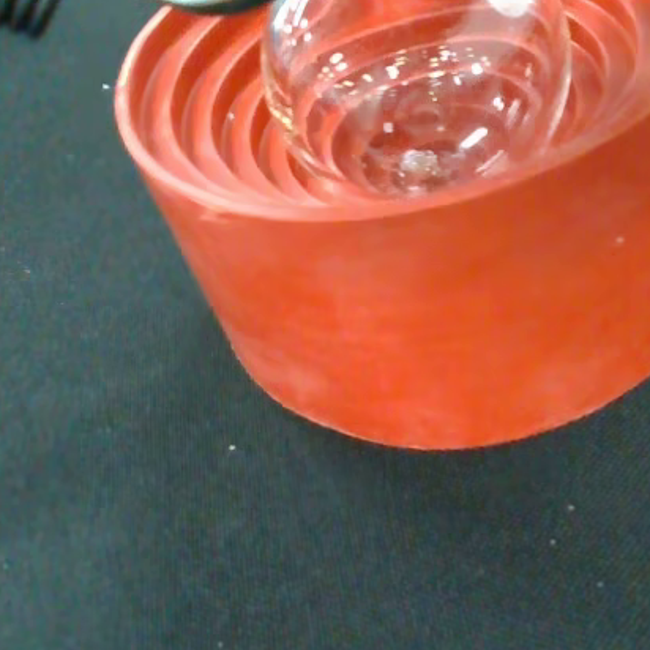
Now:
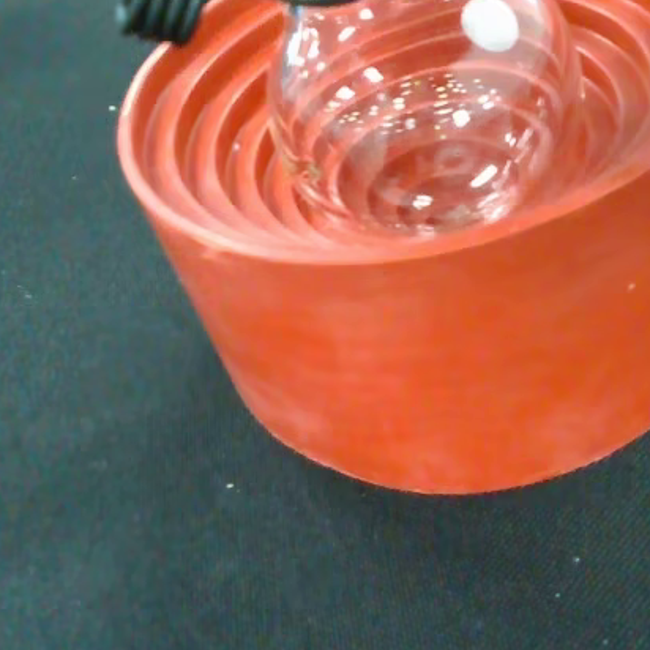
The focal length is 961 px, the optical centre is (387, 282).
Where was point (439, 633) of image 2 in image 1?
[439, 580]
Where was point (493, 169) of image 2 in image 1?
[483, 132]
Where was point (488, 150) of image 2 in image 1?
[478, 114]
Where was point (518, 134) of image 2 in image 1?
[507, 98]
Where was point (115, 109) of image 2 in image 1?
[110, 84]
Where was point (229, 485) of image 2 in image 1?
[231, 447]
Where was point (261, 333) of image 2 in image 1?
[260, 294]
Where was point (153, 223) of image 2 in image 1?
[152, 189]
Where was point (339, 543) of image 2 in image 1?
[341, 499]
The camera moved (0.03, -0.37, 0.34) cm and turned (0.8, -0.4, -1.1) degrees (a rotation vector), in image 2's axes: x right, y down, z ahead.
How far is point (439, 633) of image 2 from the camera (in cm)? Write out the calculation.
Same point in image 1: (439, 580)
Lens distortion: small
Without the rotation = (439, 580) rotated by (-0.8, 0.4, 1.1) degrees = (440, 596)
Parallax in y = 596 - 633 = -37 px
Pixels from centre = 596 - 282 = 314 px
Depth = (focal length * move down - pixels from centre * move ahead) / parallax = (961 * (-0.37) - 314 * 0.34) / (-37) = (-355.57 - 106.76) / (-37) = -462.33 / (-37) = 12.5 cm
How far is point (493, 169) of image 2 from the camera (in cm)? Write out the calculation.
Same point in image 1: (483, 132)
Lens distortion: small
Without the rotation = (483, 132) rotated by (-0.8, 0.4, 1.1) degrees = (492, 148)
Parallax in y = 148 - 169 = -21 px
Pixels from centre = 148 - 282 = -134 px
Depth = (focal length * move down - pixels from centre * move ahead) / parallax = (961 * (-0.37) - (-134) * 0.34) / (-21) = (-355.57 - (-45.56)) / (-21) = -310.01 / (-21) = 14.8 cm
